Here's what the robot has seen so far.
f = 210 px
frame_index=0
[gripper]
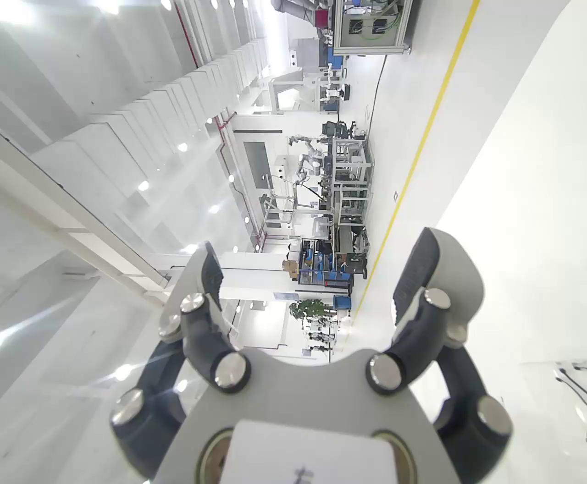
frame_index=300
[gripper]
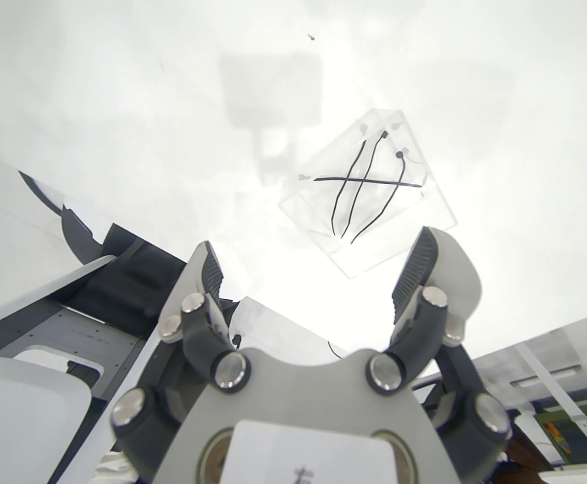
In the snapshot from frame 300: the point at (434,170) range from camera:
0.17m.
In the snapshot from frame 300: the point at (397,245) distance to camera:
0.21m.
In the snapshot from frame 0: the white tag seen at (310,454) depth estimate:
0.04m.
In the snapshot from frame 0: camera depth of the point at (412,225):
2.28m.
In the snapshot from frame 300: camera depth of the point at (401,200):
0.18m.
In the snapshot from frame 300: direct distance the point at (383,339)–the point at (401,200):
0.22m.
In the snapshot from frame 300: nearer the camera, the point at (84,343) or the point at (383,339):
The point at (383,339).
